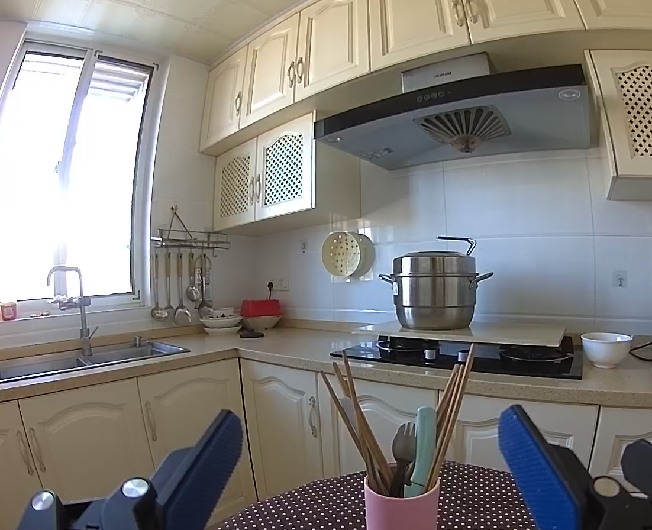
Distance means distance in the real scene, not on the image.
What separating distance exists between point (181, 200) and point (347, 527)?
1.76m

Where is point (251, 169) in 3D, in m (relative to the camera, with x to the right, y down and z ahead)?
(-0.373, -0.479, 1.748)

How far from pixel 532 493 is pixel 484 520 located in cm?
40.8

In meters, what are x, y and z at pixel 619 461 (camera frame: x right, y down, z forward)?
(0.643, 0.414, 0.516)

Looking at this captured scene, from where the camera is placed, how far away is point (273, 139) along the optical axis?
1647 mm

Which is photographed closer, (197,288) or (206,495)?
(206,495)

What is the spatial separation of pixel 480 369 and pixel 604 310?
603 mm

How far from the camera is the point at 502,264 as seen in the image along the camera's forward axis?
4.120 feet

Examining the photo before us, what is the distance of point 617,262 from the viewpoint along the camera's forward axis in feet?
3.17

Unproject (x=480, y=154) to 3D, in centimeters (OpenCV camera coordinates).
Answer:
(59.2, -45.5, 130.1)

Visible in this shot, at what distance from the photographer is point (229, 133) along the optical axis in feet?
5.57

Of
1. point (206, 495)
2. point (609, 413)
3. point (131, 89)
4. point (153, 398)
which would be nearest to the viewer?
point (206, 495)

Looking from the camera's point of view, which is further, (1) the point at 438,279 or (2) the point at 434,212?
(2) the point at 434,212

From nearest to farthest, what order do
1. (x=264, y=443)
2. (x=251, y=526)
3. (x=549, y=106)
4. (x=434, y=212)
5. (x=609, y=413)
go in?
(x=251, y=526) < (x=609, y=413) < (x=549, y=106) < (x=264, y=443) < (x=434, y=212)

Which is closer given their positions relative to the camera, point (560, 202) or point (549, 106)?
point (549, 106)

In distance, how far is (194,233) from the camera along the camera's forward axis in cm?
185.5

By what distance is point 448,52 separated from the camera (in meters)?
0.99

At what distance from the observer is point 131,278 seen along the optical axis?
1663 millimetres

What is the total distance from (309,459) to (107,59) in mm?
2196

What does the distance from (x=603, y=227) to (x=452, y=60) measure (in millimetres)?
776

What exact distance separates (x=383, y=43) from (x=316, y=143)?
50.9 centimetres

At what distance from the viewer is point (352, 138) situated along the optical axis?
1.24 m

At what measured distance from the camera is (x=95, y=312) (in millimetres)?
1420
